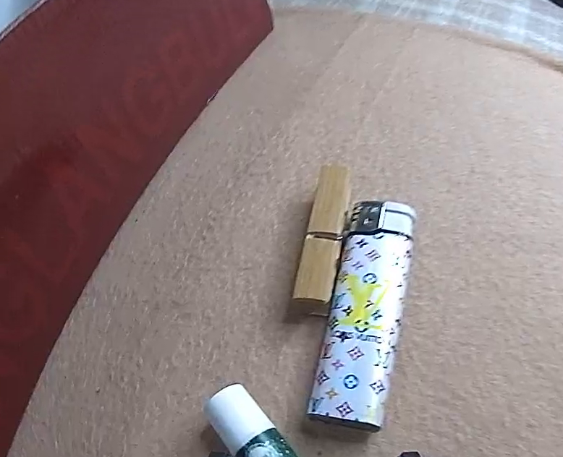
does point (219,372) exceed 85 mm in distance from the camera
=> yes
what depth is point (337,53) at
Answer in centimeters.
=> 24.1
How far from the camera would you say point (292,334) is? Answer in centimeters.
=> 14.8
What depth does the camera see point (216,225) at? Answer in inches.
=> 7.1
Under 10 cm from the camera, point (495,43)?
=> no
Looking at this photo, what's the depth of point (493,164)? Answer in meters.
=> 0.178
